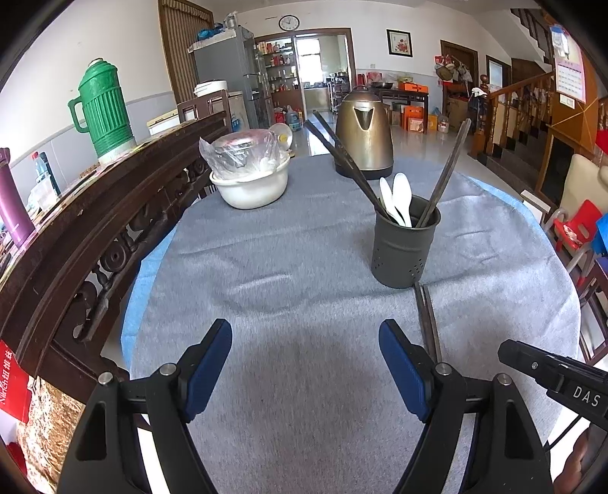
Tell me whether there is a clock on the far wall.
Yes, there is.

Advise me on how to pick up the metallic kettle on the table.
Grip it by its handle and keep it upright, since it may hold hot water.

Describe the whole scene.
A table with a grey cloth stands in a home, holding several kitchen items such as a kettle, a white bowl and a container of utensils. Two dark gripper arms reach in from the bottom of the view. Behind the table are a carved wooden piece of furniture, a refrigerator, a doorway and a wooden staircase.

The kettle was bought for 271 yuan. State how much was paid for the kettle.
The kettle cost 271 yuan.

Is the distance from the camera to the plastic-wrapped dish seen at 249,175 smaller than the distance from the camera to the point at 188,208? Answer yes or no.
yes

